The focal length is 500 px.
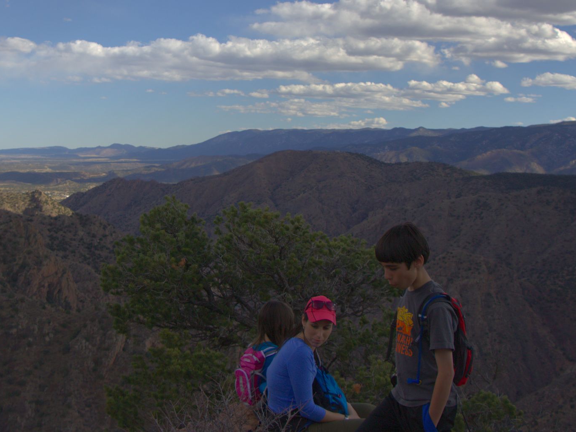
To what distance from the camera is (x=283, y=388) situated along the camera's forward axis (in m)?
3.88

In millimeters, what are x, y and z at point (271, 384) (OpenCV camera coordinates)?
(-126, 1319, 3883)

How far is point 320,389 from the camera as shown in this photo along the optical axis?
4066 millimetres

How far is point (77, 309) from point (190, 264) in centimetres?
1748

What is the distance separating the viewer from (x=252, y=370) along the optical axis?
13.8 feet

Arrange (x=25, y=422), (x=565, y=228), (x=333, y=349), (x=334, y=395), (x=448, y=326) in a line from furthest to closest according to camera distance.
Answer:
1. (x=565, y=228)
2. (x=25, y=422)
3. (x=333, y=349)
4. (x=334, y=395)
5. (x=448, y=326)

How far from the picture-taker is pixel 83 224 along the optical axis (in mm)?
39135

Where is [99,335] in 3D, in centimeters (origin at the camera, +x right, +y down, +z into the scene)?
(-753, 479, 1968)

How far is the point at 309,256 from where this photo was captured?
11413 mm

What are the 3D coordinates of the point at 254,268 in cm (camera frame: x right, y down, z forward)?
(-78, 122, 1159)

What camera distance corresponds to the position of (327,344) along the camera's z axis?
37.8ft

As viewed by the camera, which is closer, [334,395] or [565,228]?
[334,395]

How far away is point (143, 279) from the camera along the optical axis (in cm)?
1077

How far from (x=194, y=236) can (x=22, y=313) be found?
40.0ft

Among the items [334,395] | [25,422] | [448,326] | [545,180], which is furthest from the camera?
[545,180]

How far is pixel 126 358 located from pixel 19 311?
16.2 feet

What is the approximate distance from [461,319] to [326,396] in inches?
54.6

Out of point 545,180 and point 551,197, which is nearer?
point 551,197

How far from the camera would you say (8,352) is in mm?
18393

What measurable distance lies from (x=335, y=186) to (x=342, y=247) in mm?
61099

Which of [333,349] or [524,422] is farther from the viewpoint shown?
[524,422]

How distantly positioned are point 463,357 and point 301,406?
1.27m

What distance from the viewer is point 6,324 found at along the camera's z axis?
19.2 metres
